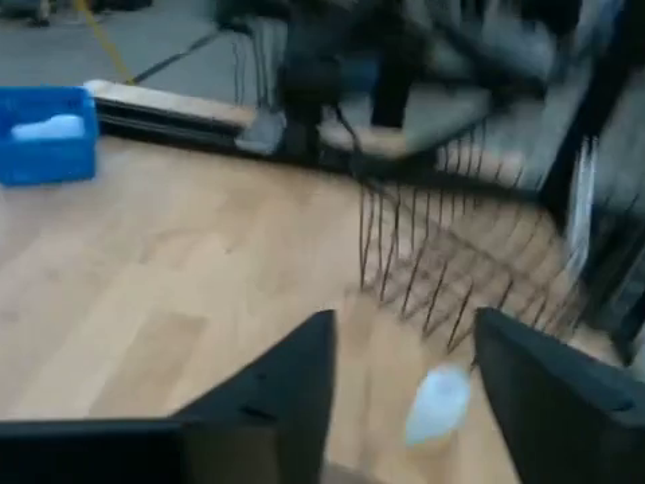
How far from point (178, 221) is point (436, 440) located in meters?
0.352

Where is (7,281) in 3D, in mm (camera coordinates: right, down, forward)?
(-269, 34, 399)

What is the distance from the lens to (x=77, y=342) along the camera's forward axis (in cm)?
35.6

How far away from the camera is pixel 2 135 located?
1.855ft

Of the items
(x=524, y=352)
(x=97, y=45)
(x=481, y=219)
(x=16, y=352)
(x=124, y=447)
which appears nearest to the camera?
(x=124, y=447)

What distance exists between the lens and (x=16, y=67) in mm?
2883

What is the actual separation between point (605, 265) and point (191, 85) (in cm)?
290.6

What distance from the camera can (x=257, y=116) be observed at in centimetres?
71.5

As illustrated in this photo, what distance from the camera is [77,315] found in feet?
1.242

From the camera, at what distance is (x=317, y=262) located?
1.554 ft

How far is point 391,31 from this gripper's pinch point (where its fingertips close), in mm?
261

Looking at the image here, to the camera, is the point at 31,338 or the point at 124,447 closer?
the point at 124,447

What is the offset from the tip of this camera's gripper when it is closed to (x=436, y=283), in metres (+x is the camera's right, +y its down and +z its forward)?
(0.105, 0.025, 0.363)

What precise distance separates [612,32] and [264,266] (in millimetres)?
475

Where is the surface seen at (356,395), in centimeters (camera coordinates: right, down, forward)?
(2.8, 12.2, 34.2)

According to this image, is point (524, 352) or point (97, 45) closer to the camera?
point (524, 352)

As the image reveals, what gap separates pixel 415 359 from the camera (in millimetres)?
381

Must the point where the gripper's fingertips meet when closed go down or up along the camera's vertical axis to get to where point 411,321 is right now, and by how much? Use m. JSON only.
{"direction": "down", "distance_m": 0.058}

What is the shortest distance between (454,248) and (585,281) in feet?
0.552

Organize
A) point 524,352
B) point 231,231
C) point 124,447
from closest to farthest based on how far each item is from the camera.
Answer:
point 124,447 → point 524,352 → point 231,231

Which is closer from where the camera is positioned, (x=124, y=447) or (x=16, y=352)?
(x=124, y=447)

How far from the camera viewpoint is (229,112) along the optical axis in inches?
29.58

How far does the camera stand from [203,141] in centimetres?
63.2

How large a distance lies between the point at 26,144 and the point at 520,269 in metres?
0.566

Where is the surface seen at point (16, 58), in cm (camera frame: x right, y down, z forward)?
(-195.3, -118.0, 300.3)

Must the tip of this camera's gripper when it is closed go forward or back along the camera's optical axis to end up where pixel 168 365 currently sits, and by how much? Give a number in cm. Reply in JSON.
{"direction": "forward", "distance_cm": 24.1}

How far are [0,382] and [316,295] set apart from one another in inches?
9.76
